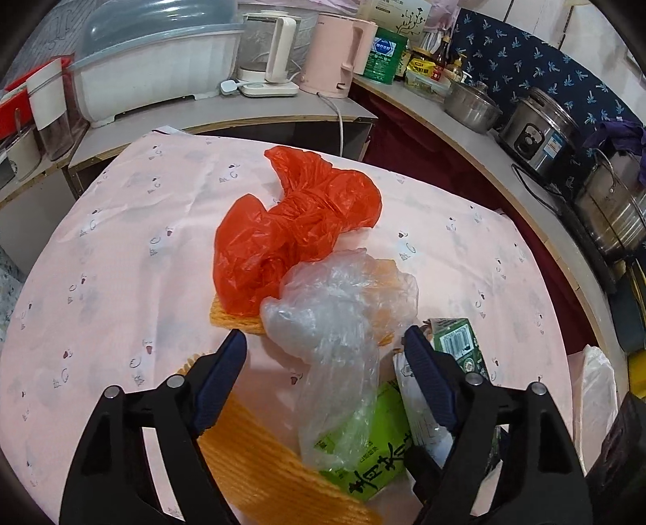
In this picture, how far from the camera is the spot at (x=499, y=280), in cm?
Roughly 25.0 centimeters.
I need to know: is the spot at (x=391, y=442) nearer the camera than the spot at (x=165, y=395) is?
no
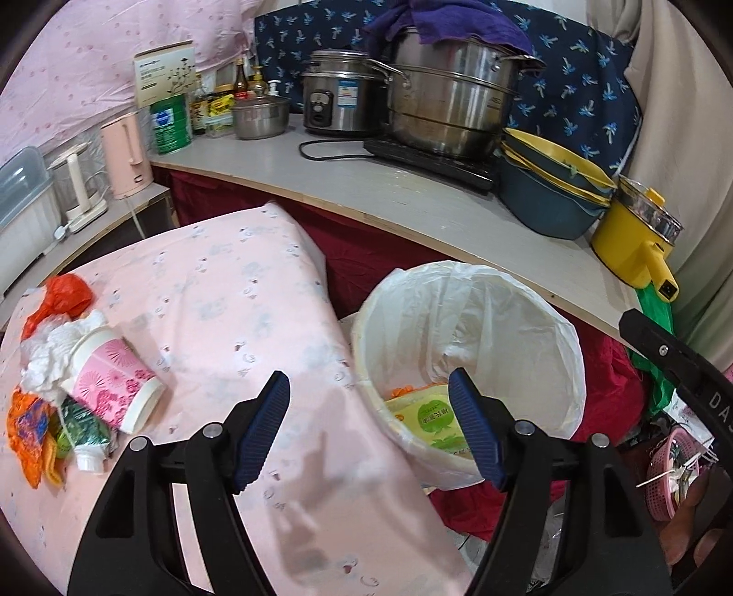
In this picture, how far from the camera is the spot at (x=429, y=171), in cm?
Roughly 53.5 centimeters.
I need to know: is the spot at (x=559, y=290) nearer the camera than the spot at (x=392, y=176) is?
yes
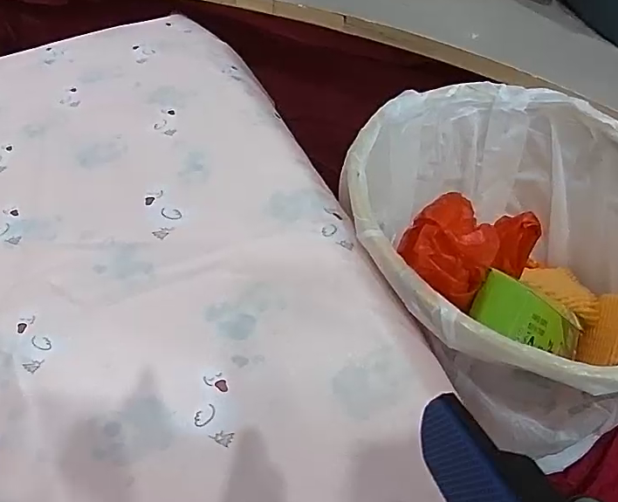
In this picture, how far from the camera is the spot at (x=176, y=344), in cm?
Roughly 23.2 centimeters.
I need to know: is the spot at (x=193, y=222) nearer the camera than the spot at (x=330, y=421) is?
no
